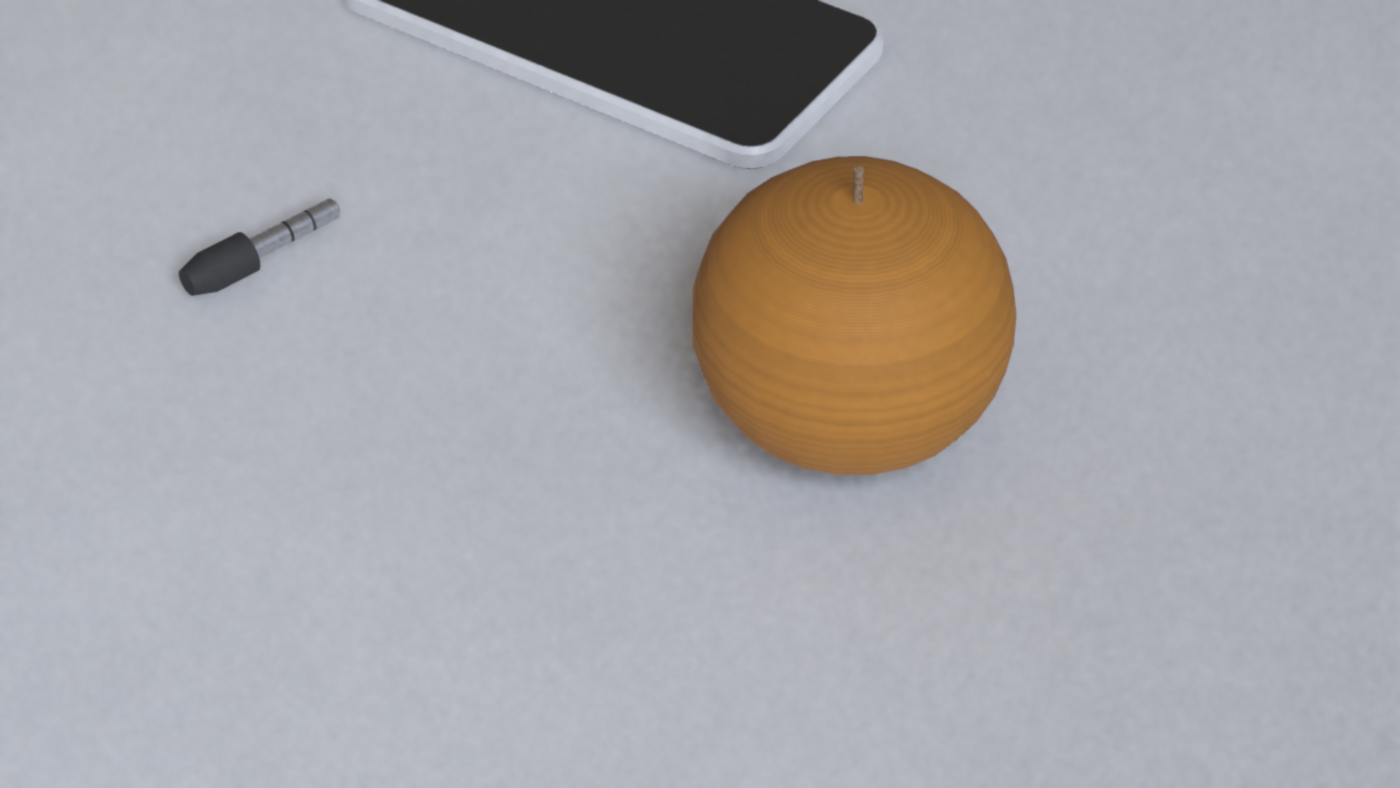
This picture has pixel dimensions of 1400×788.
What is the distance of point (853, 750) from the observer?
0.72m

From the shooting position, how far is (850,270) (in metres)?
0.74

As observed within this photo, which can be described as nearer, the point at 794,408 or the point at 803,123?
the point at 794,408

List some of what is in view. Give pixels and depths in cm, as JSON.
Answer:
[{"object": "plug", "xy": [248, 252], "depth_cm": 84.2}]

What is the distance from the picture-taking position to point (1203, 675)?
29.18 inches

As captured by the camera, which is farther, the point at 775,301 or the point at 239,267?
the point at 239,267

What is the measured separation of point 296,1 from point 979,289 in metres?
0.29

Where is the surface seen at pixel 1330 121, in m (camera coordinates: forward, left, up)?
(0.898, -0.187, 0.081)

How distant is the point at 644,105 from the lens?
892 mm

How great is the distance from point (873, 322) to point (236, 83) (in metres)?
0.26

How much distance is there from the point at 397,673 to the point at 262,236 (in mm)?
162

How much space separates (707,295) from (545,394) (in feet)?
0.24

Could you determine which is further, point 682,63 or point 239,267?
point 682,63

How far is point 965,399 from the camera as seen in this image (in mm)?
756

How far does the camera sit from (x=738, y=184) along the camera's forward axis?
879 mm

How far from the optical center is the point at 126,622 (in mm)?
756

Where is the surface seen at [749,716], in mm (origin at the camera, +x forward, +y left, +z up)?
(732, -12, -78)

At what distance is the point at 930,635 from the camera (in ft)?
2.46
